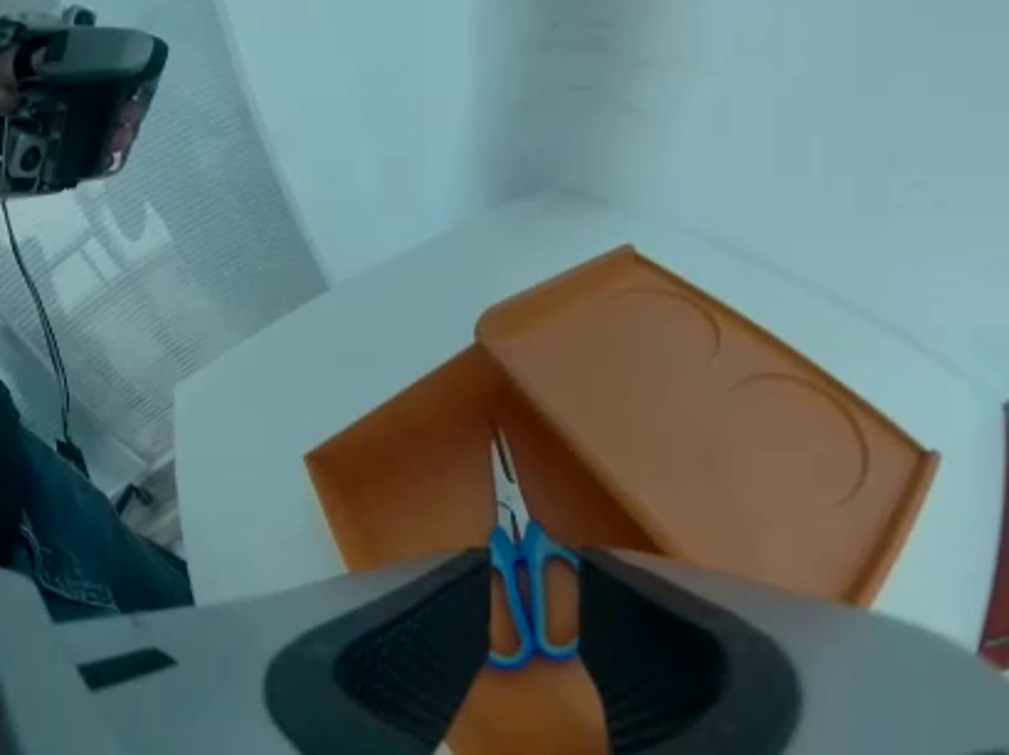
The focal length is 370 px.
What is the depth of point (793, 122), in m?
0.270
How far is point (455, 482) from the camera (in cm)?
23.2
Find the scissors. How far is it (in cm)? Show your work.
Position in the image: (521, 541)
Endpoints: (489, 550), (571, 550)
Apparent size = 571 − 489 = 82 px
Real size ≈ 4.6 cm
Depth = focal length × real size / apparent size = 370 × 4.6 / 82 = 20.8 cm
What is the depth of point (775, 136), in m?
0.291
